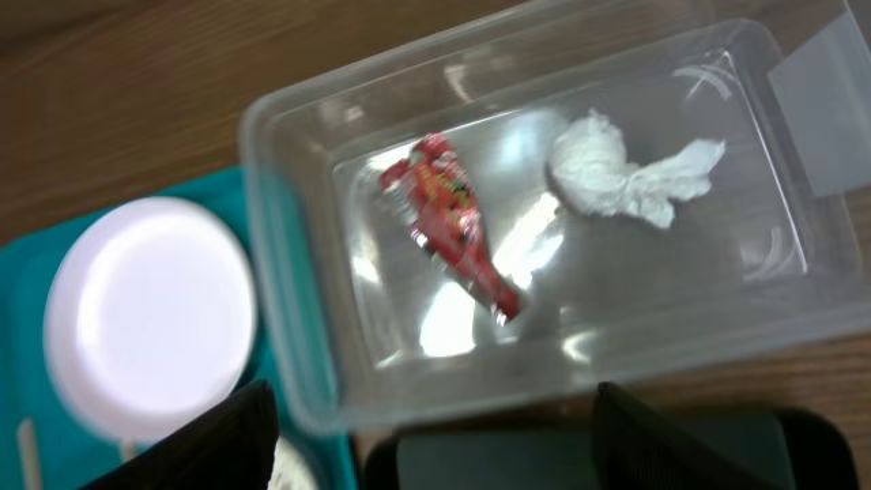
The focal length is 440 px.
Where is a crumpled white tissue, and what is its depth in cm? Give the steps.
Position in the image: (626, 173)
Endpoints: (550, 152), (707, 191)
Size in pixels = sqrt((707 - 550)^2 + (191 - 152)^2) = 162 px
True size: about 9.7 cm
Depth = focal length * true size / size in pixels = 440 * 9.7 / 162 = 26.3 cm
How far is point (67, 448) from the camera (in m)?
0.371
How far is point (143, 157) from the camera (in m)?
0.392
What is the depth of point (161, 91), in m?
0.396
